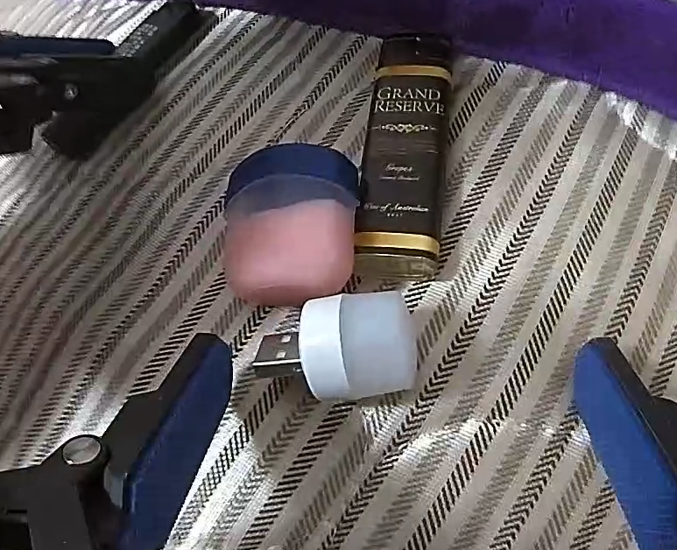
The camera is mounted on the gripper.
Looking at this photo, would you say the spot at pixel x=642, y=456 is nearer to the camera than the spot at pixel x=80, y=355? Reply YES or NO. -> YES
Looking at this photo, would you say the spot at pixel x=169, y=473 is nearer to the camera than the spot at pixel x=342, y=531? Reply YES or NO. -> YES
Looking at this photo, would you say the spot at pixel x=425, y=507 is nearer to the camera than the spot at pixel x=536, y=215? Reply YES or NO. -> YES
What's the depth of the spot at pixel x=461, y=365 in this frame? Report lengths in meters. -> 0.122 meters
